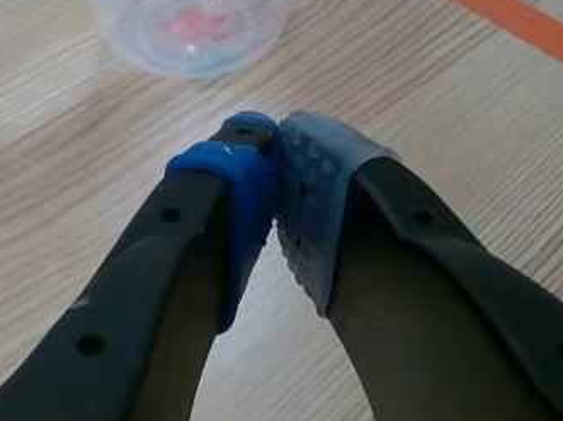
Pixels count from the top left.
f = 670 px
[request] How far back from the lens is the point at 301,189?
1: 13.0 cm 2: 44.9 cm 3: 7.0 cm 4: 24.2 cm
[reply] 1
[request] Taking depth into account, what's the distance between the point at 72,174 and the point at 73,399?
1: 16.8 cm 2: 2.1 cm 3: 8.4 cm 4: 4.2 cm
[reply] 1
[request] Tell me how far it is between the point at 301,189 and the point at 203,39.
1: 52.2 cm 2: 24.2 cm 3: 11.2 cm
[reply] 3
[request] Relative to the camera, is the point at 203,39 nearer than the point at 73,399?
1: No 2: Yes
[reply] 1
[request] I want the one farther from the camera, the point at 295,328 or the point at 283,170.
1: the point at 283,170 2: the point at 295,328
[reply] 2
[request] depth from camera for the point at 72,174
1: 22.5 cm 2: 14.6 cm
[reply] 1
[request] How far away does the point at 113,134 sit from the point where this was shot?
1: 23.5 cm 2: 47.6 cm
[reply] 1
